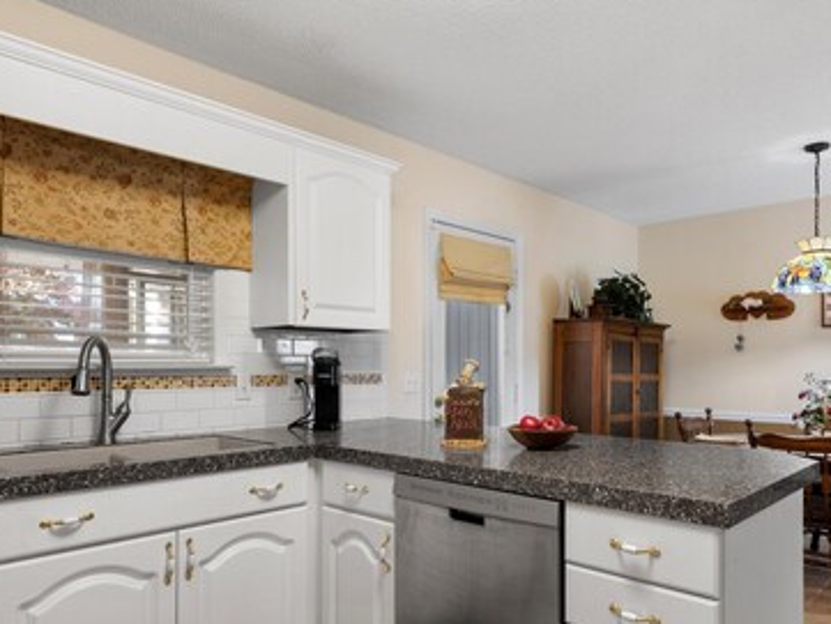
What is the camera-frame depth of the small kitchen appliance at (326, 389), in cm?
277.3
